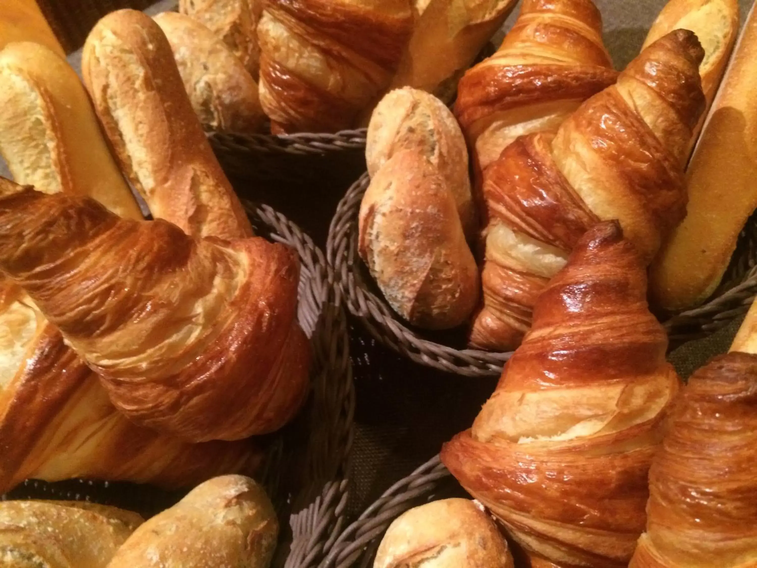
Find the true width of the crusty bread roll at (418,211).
About 0.045 metres
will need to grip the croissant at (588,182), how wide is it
About 0.065 metres
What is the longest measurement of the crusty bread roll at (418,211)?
About 0.097 metres
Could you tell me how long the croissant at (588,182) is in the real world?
About 0.143 metres
